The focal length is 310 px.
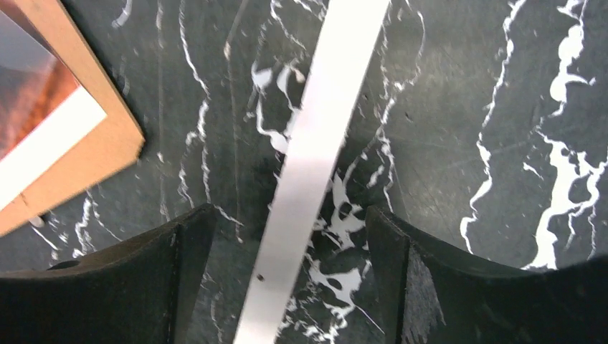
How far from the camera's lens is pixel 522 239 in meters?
0.15

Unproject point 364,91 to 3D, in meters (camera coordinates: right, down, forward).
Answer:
(0.027, -0.037, 0.137)

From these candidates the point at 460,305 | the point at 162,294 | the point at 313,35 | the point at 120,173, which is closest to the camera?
the point at 460,305

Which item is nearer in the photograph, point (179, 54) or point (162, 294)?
point (162, 294)

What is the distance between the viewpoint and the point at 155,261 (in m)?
0.09

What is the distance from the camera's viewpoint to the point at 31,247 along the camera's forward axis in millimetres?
183

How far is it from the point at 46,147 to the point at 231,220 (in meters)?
0.10

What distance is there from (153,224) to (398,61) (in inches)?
5.84

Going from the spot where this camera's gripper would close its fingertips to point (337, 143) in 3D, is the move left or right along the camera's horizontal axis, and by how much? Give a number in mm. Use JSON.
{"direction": "right", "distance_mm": 23}

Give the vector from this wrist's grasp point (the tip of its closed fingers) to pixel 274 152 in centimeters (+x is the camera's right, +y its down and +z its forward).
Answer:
(-0.7, -2.9, 0.0)

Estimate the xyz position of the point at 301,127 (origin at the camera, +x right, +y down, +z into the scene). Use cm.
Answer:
(-0.1, -2.2, 14.5)

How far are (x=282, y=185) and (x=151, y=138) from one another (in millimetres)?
70

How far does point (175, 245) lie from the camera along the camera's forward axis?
10.2cm

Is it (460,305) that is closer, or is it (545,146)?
(460,305)

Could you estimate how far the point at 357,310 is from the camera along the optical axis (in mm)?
170

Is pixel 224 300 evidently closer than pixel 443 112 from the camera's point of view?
No

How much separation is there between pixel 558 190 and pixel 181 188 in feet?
0.59

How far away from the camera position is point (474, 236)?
151 mm

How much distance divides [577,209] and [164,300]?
0.18 metres

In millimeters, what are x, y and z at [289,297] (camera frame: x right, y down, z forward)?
(-8, 68, 173)

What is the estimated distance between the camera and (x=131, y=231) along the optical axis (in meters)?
0.17

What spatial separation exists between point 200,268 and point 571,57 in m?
0.17

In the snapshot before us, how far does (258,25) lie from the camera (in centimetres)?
13.4

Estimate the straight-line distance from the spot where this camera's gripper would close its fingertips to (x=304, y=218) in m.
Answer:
0.01

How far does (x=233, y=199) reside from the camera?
0.16 meters

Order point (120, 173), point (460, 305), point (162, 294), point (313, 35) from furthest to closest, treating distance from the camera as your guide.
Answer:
1. point (120, 173)
2. point (313, 35)
3. point (162, 294)
4. point (460, 305)

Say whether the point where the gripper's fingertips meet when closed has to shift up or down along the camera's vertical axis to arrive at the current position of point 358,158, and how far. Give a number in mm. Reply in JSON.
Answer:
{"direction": "up", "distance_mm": 25}
